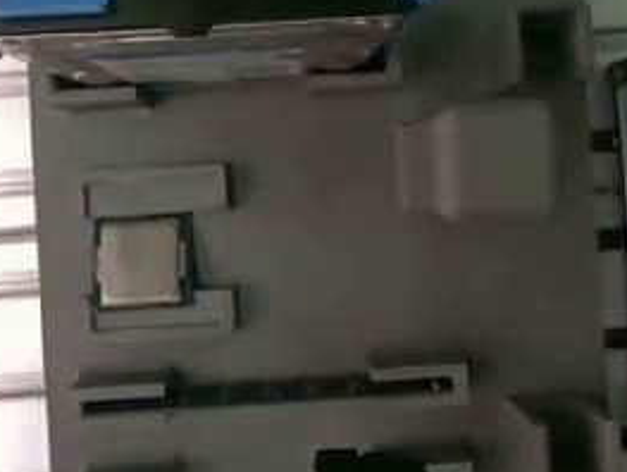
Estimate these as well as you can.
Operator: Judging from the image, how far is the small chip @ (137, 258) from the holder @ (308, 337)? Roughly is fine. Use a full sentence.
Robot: Going straight from the small chip @ (137, 258) to the holder @ (308, 337) covers 72 mm.
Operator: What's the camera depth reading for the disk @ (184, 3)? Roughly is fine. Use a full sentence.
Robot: The disk @ (184, 3) sits 217 mm from the camera.
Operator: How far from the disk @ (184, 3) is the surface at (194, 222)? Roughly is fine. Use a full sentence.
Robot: Between the surface at (194, 222) and the disk @ (184, 3), the distance is 159 mm.
